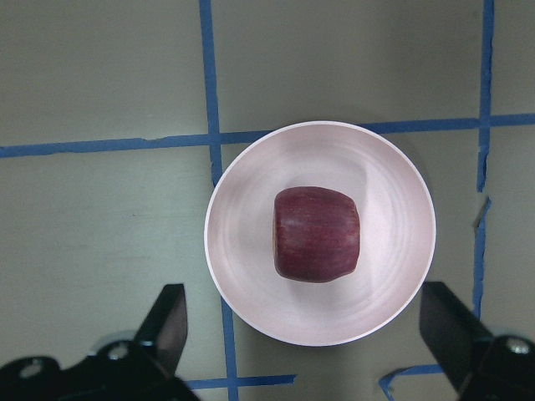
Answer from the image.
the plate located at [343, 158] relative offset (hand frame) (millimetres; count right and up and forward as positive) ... +44, +35, +197
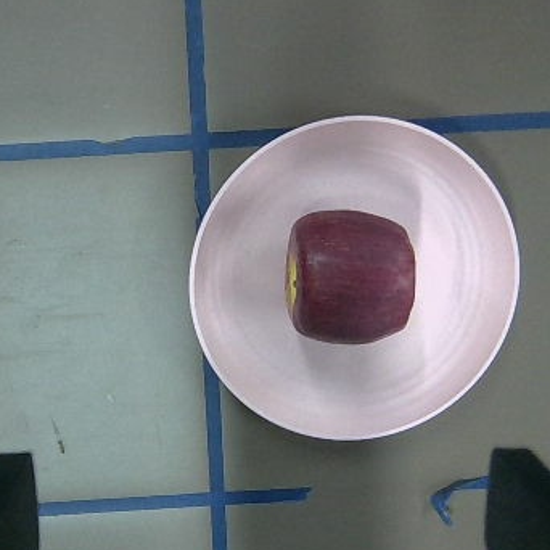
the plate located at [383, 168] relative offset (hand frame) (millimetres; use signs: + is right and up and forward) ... +89, +47, +314
